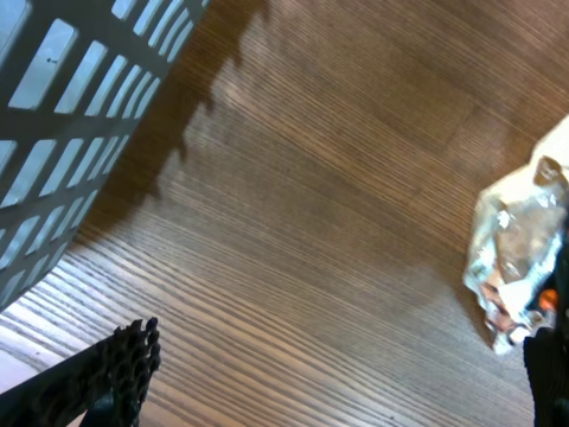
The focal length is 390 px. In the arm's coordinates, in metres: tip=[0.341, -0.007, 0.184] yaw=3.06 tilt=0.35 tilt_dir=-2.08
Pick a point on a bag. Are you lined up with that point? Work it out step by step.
Bag: at (510, 267)
Spot straight below the gripper: (297, 223)
Error right in the picture ≈ 0.157 m
Error up in the picture ≈ -0.030 m
Picture right, in the arm's axes = (cos(yaw), sin(yaw)) = (cos(3.06), sin(3.06)) = (-0.997, 0.082)
Picture up, in the arm's axes = (-sin(yaw), cos(yaw)) = (-0.082, -0.997)
Move = error right × picture right + error up × picture up = 0.157 × (-0.997, 0.082) + (-0.030) × (-0.082, -0.997) = (-0.154, 0.043) m
Target = tip + move = (0.341, -0.007) + (-0.154, 0.043) = (0.187, 0.036) m
Length of the move = √((-0.154)² + 0.043²) = 0.160 m
Lined up (within 0.02 m)? 0.160 ≥ 0.02, so no
